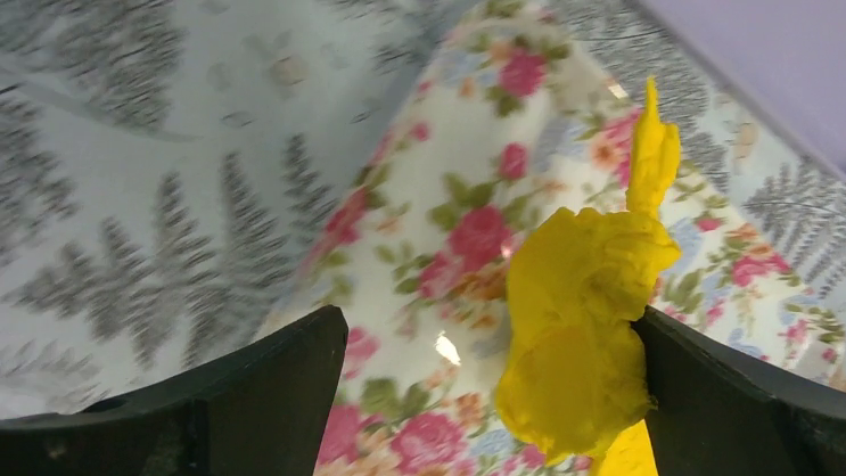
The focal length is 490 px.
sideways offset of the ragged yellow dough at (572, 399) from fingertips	right by 23 mm
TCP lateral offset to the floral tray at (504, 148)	right by 7 mm
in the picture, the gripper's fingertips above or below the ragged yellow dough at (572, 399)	above
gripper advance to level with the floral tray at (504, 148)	65 mm
